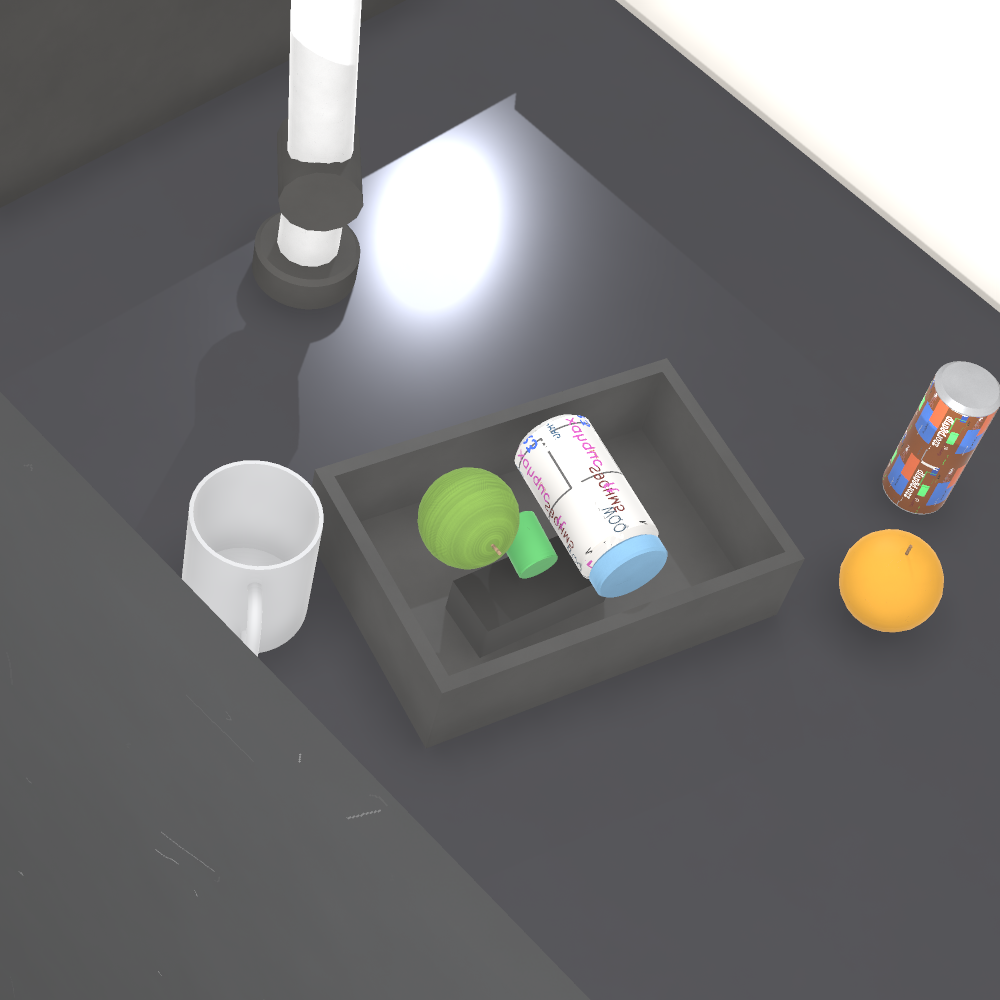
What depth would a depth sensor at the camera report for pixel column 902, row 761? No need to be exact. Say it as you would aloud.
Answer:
One hundred fifty-nine centimetres
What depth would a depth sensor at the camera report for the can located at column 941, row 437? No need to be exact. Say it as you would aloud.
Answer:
One hundred sixty-five centimetres
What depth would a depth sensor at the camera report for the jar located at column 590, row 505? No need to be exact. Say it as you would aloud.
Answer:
One hundred fifty-six centimetres
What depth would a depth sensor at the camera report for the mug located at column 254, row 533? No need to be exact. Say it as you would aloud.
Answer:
One hundred fifty-eight centimetres
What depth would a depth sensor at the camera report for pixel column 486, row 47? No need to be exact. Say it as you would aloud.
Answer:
One hundred ninety-seven centimetres
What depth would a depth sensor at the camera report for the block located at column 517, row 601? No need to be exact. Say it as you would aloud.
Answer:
One hundred fifty-seven centimetres
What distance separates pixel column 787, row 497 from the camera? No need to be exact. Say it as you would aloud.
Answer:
One hundred seventy-two centimetres
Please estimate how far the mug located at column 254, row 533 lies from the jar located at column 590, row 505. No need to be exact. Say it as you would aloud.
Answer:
Twenty-four centimetres
